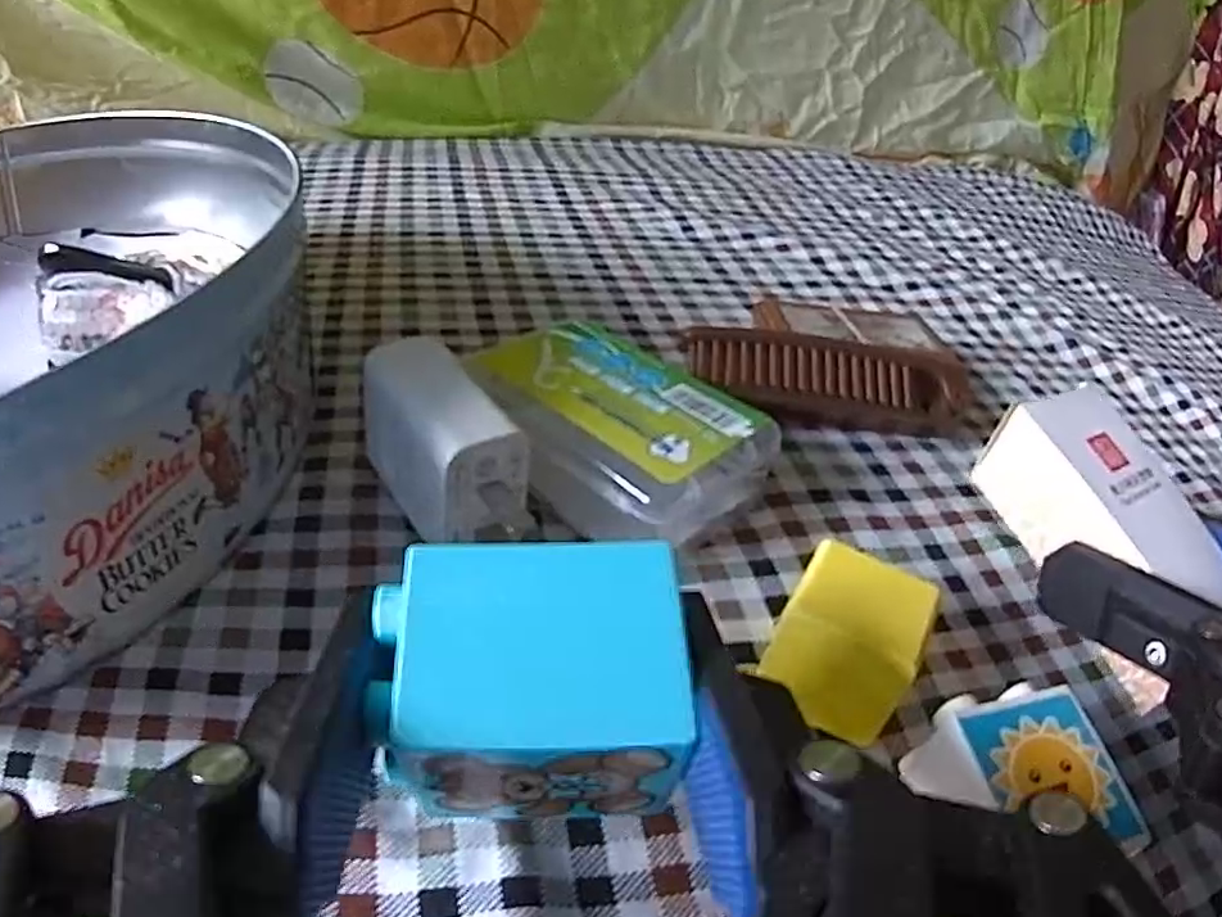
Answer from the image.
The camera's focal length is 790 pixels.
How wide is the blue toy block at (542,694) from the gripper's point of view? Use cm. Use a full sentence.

The span of the blue toy block at (542,694) from edge to edge is 4 cm.

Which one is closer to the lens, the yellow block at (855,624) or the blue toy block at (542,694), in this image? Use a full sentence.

For the yellow block at (855,624) versus the blue toy block at (542,694), closer to the camera is the blue toy block.

